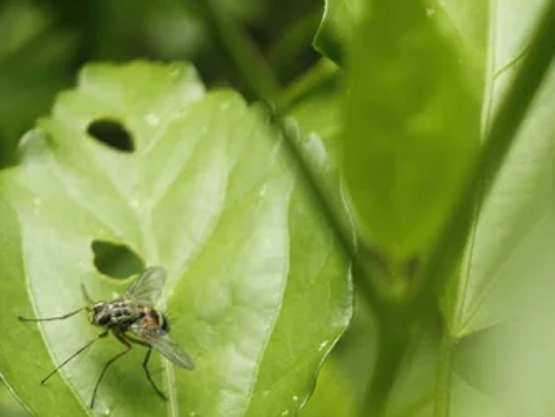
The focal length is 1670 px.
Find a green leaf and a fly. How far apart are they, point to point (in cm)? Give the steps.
Green leaf: pixel (213, 289), depth: about 12.8 cm
Fly: pixel (128, 326), depth: about 13.6 cm
Difference in the image plane: about 0.7 cm
Depth difference = 13.6 - 12.8 = 0.8 cm
Distance = sqrt(difference in the image plane^2 + depth difference^2) = sqrt(0.7^2 + 0.8^2) = 1.1 cm
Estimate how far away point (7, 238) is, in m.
0.13
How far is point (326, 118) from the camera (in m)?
0.16
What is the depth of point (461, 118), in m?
0.10
